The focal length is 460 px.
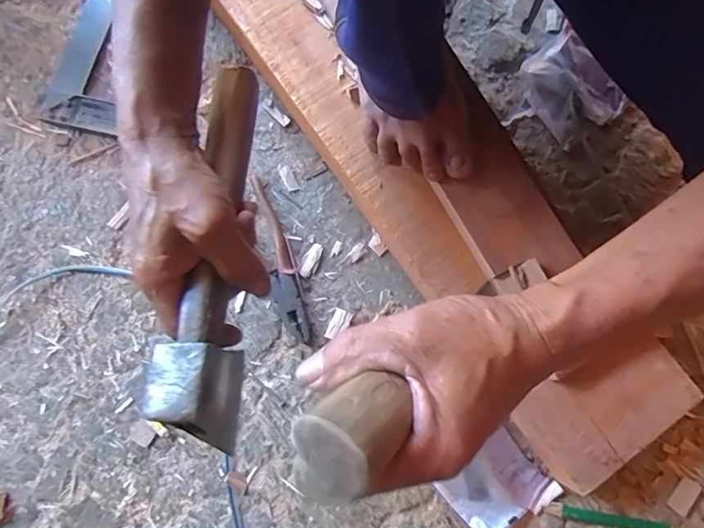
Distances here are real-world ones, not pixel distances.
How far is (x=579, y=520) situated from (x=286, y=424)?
1.050 feet

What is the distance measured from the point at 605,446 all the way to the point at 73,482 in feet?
1.753

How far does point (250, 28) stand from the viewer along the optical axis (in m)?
0.517

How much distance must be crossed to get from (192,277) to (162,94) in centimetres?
11.6

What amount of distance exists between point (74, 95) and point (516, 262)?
0.543m

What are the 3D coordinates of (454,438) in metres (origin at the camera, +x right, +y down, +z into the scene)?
(0.046, 0.077, 0.202)

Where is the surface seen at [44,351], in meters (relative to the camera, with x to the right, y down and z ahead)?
(-0.335, 0.096, 0.521)

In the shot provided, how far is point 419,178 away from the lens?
1.557 ft

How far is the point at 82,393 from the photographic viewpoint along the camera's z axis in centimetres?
51.2

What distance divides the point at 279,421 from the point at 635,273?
393 millimetres

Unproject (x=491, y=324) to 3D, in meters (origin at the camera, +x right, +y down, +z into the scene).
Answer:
(0.067, 0.029, 0.218)

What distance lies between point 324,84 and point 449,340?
37.7 centimetres

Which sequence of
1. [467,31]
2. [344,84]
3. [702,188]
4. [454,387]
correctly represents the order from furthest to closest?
[467,31] → [344,84] → [702,188] → [454,387]

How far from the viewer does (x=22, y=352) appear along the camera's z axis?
0.521 meters

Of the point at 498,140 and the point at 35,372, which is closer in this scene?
the point at 498,140

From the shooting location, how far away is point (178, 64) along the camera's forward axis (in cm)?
31.7

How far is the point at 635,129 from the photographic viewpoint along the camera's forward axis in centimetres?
56.6

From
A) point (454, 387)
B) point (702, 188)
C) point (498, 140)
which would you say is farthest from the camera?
point (498, 140)

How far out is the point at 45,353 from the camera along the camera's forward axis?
520mm

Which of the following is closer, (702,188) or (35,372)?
(702,188)

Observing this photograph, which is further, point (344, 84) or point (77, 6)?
point (77, 6)

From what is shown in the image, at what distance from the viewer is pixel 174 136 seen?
29.9 cm

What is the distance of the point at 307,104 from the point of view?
499 millimetres
